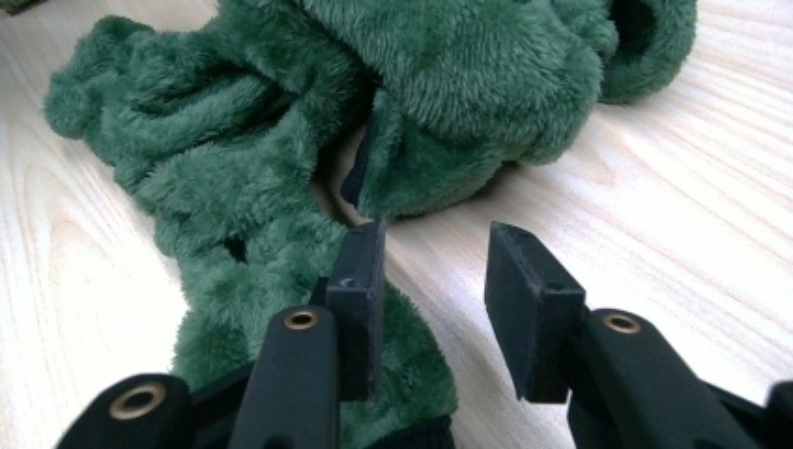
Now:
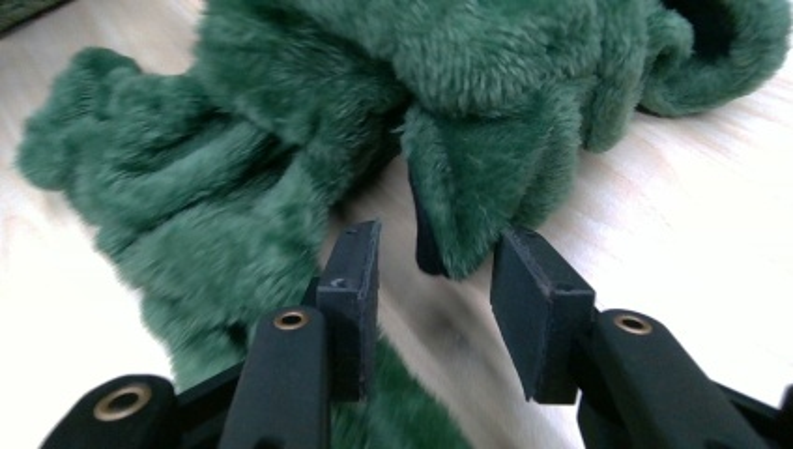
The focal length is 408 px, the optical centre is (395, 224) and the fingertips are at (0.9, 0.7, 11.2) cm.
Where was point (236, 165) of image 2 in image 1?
[241, 111]
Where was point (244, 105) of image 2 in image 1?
[252, 55]
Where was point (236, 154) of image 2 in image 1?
[241, 101]
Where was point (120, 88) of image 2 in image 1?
[140, 45]
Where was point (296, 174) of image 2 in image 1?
[293, 116]
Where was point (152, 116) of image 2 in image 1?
[167, 66]
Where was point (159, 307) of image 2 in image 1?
[171, 224]
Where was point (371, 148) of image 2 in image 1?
[358, 102]
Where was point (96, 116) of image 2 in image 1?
[116, 70]
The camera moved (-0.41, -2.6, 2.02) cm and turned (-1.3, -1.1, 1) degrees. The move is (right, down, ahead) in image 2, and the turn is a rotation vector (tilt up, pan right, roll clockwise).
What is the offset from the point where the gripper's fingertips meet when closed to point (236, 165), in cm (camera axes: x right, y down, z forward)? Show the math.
Match in image 1: (241, 111)
Lens distortion: small
With the camera's turn undone = (241, 111) rotated by (1.3, 1.1, -1) degrees = (247, 104)
Disparity in y = 104 − 165 = -61 px
Pixels from centre = 104 − 224 = -120 px
Depth = (focal length × move down − pixels from centre × move ahead) ÷ disparity = (408 × (-2.6) − (-120) × 2.02) ÷ (-61) = (-1060.8 − (-242.4)) ÷ (-61) = -818.4 ÷ (-61) = 13.4 cm
Right of the camera = (x − centre x) × depth ÷ focal length = (236 − 395) × 13.4 ÷ 408 = -5.2 cm
Down from the camera = (y − centre y) × depth ÷ focal length = (165 − 224) × 13.4 ÷ 408 = -1.9 cm
From the fingertips = (right, down, depth) − fingertips = (-5.2, -1.9, 13.4) − (0.9, 0.7, 11.2) = (-6.1, -2.6, 2.2) cm
Would the fingertips close on that exact spot? no
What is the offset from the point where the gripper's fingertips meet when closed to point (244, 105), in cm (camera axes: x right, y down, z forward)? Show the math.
Match in image 1: (252, 55)
Lens distortion: small
With the camera's turn undone = (252, 55) rotated by (1.3, 1.1, -1) degrees = (256, 48)
Disparity in y = 48 − 105 = -57 px
Pixels from centre = 48 − 224 = -176 px
Depth = (focal length × move down − pixels from centre × move ahead) ÷ disparity = (408 × (-2.6) − (-176) × 2.02) ÷ (-57) = (-1060.8 − (-355.52)) ÷ (-57) = -705.28 ÷ (-57) = 12.4 cm
Right of the camera = (x − centre x) × depth ÷ focal length = (244 − 395) × 12.4 ÷ 408 = -4.6 cm
Down from the camera = (y − centre y) × depth ÷ focal length = (105 − 224) × 12.4 ÷ 408 = -3.6 cm
From the fingertips = (right, down, depth) − fingertips = (-4.6, -3.6, 12.4) − (0.9, 0.7, 11.2) = (-5.5, -4.3, 1.2) cm
Would the fingertips close on that exact spot? no
